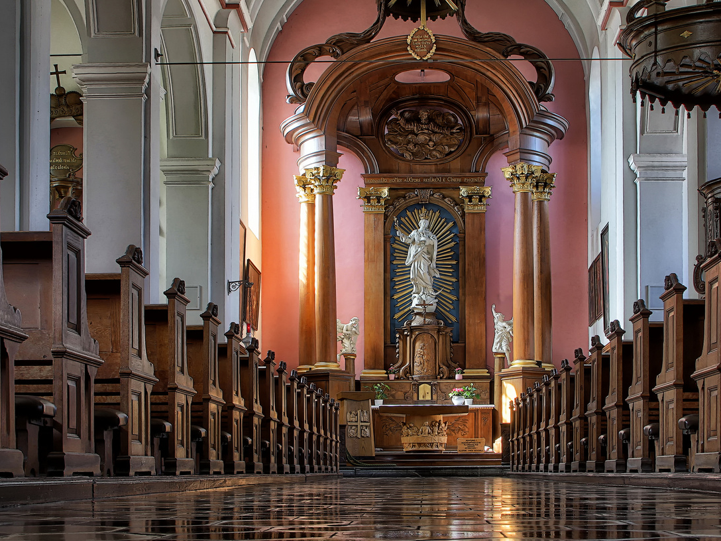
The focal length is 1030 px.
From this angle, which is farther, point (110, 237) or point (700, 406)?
point (110, 237)

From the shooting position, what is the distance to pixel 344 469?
13.8m

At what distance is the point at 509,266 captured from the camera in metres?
17.6

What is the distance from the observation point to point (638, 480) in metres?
5.75

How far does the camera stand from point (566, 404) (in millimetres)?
9210

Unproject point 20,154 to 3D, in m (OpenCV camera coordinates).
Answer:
(-2.43, -0.83, 7.50)

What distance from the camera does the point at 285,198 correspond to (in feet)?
59.2

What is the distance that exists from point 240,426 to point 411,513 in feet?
18.4

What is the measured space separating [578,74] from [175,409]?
1314 cm

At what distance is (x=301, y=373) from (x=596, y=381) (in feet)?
26.3

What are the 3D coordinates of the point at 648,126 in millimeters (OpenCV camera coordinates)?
(3891, -1948, 13899)

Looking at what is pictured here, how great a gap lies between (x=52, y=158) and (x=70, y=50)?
67.2 inches

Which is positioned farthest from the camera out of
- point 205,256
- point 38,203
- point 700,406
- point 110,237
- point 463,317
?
point 463,317

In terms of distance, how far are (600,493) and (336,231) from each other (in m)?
14.0

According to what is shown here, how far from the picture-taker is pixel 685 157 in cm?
1344

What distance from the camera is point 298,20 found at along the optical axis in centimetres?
1809

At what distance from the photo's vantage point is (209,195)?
14521 mm

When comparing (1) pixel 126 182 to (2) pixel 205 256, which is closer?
(1) pixel 126 182

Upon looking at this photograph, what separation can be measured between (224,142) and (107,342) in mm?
8847

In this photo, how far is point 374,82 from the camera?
1664 cm

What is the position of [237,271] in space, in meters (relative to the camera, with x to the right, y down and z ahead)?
(-1.80, 0.02, 15.29)

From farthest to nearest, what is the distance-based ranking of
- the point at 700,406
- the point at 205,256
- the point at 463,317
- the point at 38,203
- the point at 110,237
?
the point at 463,317
the point at 205,256
the point at 110,237
the point at 38,203
the point at 700,406

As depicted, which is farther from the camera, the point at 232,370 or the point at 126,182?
the point at 126,182
